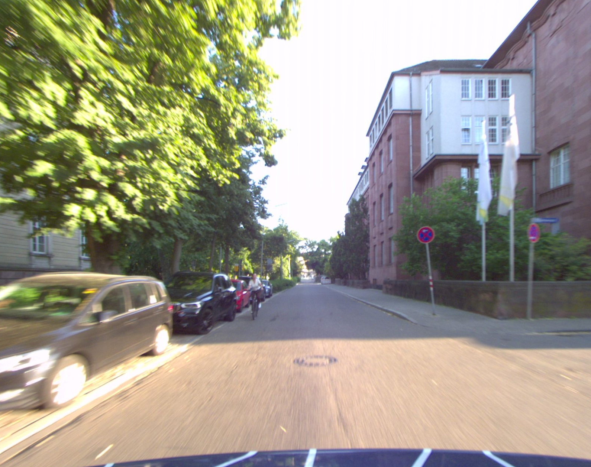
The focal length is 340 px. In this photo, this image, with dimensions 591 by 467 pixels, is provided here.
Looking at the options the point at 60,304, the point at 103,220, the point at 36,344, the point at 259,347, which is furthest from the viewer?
the point at 103,220

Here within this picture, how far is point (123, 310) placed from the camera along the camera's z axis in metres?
5.74

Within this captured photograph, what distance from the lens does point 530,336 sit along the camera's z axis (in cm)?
864

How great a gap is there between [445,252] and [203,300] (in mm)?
15875

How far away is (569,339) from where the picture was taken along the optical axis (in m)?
8.33

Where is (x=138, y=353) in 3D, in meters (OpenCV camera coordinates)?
(-2.78, 2.16, 5.98)

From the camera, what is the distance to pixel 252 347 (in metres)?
8.08

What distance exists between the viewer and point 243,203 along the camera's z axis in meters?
23.4

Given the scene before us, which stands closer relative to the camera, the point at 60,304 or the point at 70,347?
the point at 70,347

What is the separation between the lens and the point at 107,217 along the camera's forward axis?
12296 millimetres

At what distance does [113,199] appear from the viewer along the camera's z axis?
1289 centimetres

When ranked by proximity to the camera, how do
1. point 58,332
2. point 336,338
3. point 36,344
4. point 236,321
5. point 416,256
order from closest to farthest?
point 36,344 → point 58,332 → point 336,338 → point 236,321 → point 416,256

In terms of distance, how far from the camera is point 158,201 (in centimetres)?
1116

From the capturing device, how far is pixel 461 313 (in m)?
12.8

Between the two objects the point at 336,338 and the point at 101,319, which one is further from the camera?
the point at 336,338

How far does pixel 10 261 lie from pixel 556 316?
95.5ft

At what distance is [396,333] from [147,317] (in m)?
6.61

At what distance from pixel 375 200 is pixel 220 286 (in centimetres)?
2778

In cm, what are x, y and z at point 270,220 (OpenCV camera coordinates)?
(-182, -91, 2624)

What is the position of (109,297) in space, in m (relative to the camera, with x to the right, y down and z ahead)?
(-2.95, 1.04, 5.50)

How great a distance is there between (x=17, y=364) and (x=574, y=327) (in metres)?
12.7

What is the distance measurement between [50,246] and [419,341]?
27.6 m

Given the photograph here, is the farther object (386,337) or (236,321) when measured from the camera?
(236,321)
